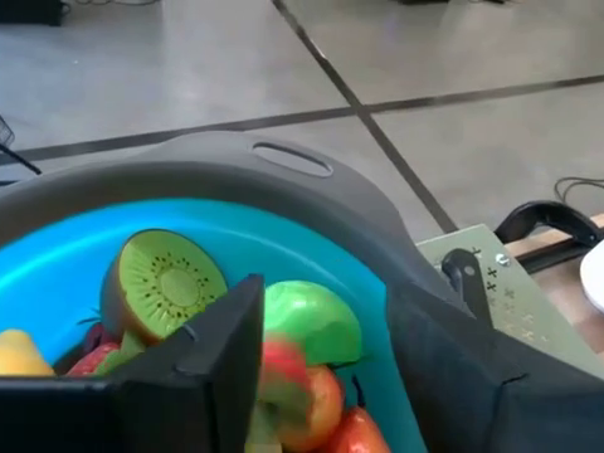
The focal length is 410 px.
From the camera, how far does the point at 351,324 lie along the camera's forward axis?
145 mm

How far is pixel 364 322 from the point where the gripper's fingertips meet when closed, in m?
0.055

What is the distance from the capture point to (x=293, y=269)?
0.173 meters

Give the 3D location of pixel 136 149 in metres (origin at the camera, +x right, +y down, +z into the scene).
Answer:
(-0.695, -0.325, 1.682)

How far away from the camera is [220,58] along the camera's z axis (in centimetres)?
226.0

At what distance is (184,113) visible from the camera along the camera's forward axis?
1892mm

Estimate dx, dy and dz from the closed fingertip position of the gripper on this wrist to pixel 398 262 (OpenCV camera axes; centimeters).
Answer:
(2.9, -0.7, 4.0)

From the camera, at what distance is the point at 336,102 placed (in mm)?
2187

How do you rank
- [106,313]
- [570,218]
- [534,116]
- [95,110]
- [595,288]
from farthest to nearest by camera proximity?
[534,116] → [95,110] → [570,218] → [595,288] → [106,313]

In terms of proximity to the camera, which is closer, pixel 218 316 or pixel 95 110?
pixel 218 316

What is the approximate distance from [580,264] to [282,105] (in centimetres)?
178.4

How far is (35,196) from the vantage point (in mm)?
134

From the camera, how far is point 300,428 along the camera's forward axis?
121 millimetres

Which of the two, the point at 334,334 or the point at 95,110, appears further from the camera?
the point at 95,110

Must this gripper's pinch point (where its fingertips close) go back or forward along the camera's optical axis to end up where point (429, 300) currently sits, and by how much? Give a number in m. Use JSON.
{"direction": "back", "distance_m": 0.020}

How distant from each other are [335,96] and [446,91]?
28.25 inches

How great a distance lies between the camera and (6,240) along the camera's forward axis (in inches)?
5.16

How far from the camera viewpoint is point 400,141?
80.99 inches

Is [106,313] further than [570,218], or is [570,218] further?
[570,218]

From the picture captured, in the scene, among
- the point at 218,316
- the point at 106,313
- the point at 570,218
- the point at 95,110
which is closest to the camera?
the point at 218,316

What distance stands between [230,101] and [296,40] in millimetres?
805

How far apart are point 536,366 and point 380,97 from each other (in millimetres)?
2374

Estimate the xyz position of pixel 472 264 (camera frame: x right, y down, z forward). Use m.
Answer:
(0.101, 0.023, 0.244)

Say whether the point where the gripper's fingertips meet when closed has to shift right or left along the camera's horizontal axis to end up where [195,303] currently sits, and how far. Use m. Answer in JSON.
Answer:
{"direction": "left", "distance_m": 0.045}

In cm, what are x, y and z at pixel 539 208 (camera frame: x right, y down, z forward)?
(28.2, -2.2, 49.1)

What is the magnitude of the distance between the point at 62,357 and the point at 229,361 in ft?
0.375

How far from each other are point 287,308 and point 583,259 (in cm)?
45.7
